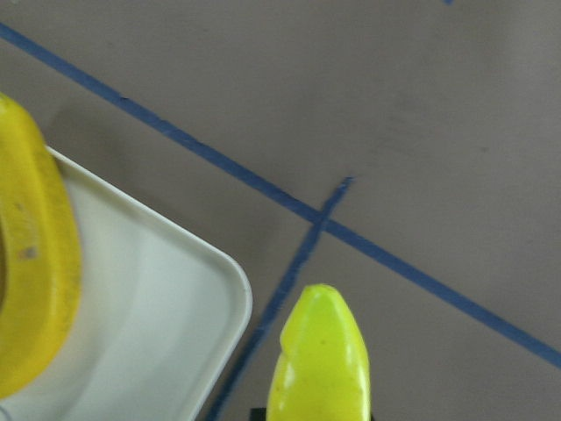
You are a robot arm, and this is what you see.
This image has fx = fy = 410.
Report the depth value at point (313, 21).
312 mm
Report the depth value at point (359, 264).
282 mm
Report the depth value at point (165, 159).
289 mm
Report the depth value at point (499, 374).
273 mm
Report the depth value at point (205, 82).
300 mm
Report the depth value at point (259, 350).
269 mm
